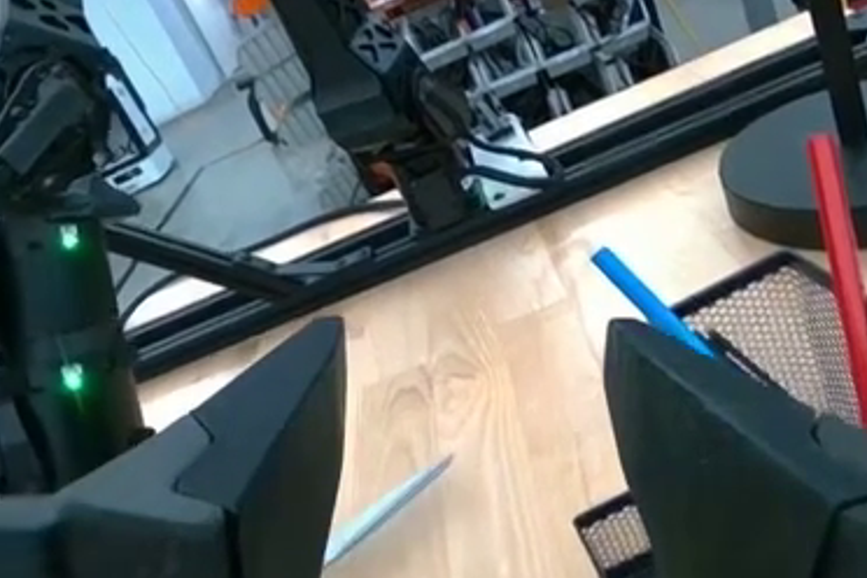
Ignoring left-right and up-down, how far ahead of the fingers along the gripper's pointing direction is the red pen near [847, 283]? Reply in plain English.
9.6 cm more.
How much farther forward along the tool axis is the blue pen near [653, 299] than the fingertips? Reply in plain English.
11.6 cm more.
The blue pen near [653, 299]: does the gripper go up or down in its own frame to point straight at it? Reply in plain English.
Shift down.
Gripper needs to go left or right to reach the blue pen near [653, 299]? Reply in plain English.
Right, I think.
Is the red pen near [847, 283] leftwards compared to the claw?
no
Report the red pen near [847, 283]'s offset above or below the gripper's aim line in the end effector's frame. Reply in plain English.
It's 3.6 cm down in the gripper's frame.
